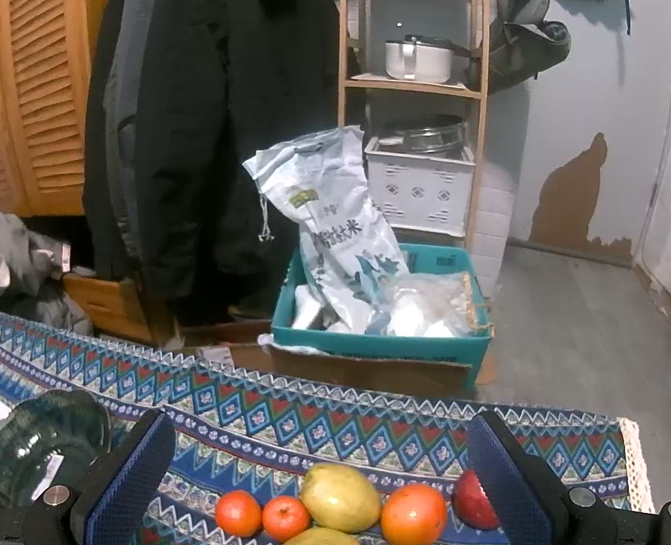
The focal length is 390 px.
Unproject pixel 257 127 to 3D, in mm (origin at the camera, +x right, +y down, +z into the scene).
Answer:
(-133, -257, 641)

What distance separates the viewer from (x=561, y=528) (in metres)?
0.057

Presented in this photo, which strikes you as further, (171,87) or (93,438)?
(171,87)

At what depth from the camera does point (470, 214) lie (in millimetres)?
773

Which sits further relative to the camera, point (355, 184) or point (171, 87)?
point (355, 184)

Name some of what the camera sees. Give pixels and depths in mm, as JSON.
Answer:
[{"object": "blue patterned tablecloth", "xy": [402, 420], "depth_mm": 414}]

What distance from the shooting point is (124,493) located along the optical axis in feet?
0.233

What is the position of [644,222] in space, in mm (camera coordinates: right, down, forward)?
(1422, -272, 1362)

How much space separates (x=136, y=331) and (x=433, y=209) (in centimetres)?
85.0

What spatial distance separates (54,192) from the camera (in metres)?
0.819

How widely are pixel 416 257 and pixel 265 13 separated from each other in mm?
594

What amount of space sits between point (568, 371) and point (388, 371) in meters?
0.706

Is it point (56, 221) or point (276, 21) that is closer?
point (276, 21)

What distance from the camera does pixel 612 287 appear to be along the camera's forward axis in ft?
4.386

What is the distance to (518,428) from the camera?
0.393 meters

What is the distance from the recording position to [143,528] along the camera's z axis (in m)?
0.286

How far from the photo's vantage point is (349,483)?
309 mm

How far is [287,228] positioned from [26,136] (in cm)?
78.7
